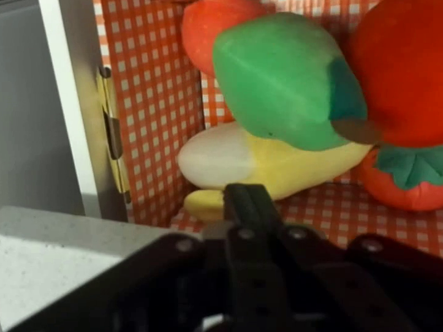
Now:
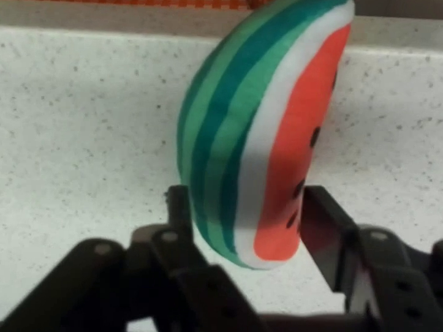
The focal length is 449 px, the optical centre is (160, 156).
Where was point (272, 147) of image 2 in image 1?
out of view
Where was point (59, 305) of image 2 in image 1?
on the gripper
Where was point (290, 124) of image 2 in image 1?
out of view
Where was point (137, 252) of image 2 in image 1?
on the gripper
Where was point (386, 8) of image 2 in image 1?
out of view
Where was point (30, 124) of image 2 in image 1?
out of view
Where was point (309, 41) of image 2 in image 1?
out of view
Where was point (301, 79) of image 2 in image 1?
out of view
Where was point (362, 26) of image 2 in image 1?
out of view
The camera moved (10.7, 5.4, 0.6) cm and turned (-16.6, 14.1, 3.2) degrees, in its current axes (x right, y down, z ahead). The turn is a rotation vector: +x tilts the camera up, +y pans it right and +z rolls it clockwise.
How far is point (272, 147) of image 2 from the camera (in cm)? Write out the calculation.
In image 1: out of view, so can't triangulate
Depth by eye ≈ 14.9 cm
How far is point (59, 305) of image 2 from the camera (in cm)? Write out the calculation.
In image 1: it moves with the camera, so can't triangulate
Depth by eye ≈ 9.7 cm
